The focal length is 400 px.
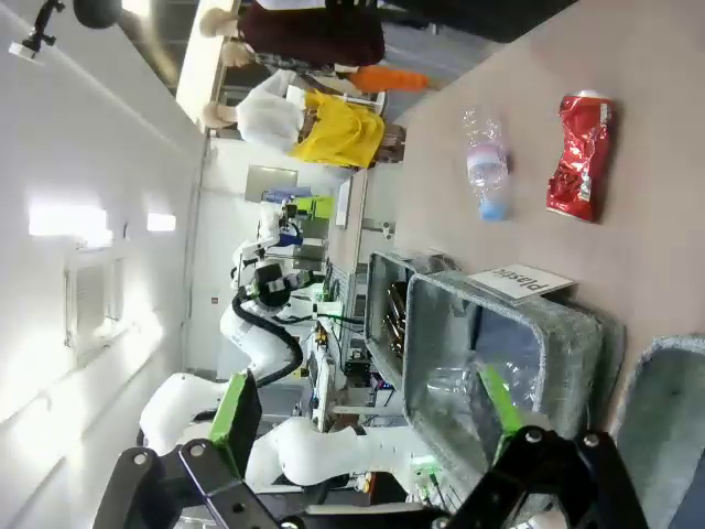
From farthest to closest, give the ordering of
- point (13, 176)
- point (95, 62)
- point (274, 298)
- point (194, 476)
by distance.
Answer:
point (95, 62) → point (13, 176) → point (274, 298) → point (194, 476)

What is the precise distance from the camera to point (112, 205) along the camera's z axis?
114.19 inches

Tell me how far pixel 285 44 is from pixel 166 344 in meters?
3.970

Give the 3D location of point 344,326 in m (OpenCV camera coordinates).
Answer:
(-0.052, 0.325, 2.360)

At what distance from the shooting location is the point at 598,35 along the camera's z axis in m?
0.312

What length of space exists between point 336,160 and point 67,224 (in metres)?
1.895

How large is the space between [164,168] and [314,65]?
2.867 meters

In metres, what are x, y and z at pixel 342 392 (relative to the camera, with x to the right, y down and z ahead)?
(-0.074, 0.820, 2.627)

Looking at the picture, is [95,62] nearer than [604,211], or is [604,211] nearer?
[604,211]

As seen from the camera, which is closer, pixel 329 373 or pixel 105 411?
pixel 329 373

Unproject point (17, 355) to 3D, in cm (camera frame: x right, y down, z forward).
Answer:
(-198.8, 49.2, 171.3)

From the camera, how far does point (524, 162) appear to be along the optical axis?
0.468m

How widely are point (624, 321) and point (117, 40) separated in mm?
3494

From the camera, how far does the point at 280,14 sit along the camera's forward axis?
155.6cm

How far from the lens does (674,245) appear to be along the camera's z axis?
0.793 feet

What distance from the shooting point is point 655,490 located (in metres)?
0.204

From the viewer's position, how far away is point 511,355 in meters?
0.452

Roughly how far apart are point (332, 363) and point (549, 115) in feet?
7.580

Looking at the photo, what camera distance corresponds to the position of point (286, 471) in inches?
31.07

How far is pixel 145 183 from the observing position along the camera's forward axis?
11.680 feet

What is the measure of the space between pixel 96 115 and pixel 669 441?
10.894ft

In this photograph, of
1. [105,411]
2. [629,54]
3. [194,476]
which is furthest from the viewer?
[105,411]

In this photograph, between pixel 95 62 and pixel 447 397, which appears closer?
pixel 447 397
